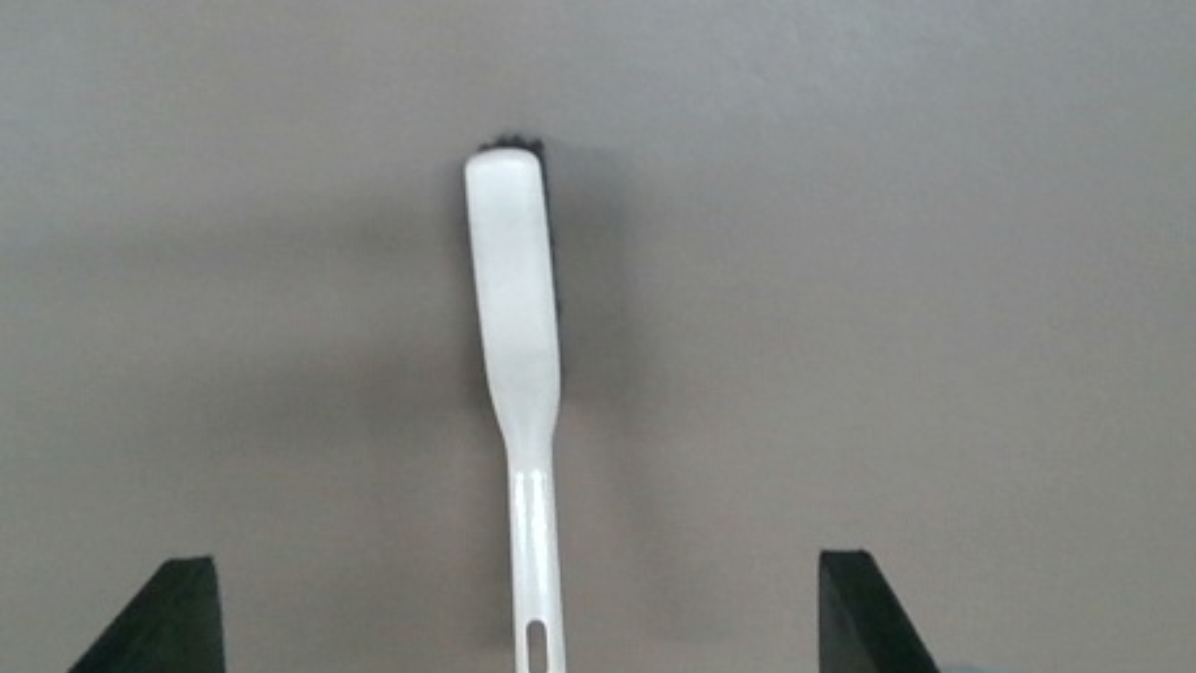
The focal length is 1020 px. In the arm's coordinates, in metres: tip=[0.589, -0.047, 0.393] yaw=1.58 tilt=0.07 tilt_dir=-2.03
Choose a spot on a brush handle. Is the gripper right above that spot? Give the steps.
Brush handle: at (537, 587)
Going straight down, the gripper lands at: (605, 248)
Error right in the picture: about -0.032 m
Error up in the picture: about -0.161 m
Picture right, in the arm's axes = (cos(yaw), sin(yaw)) = (cos(1.58), sin(1.58)) = (-0.009, 1.000)
Picture up, in the arm's axes = (-sin(yaw), cos(yaw)) = (-1.000, -0.009)
Move = error right * picture right + error up * picture up = -0.032 * (-0.009, 1.000) + (-0.161) * (-1.000, -0.009) = (0.161, -0.031) m
New position = tip + move = (0.589, -0.047) + (0.161, -0.031) = (0.750, -0.078) m
Length of the move = sqrt(0.161^2 + (-0.031)^2) = 0.164 m
Lined up (within 0.02 m)? 0.164 >= 0.02, so no
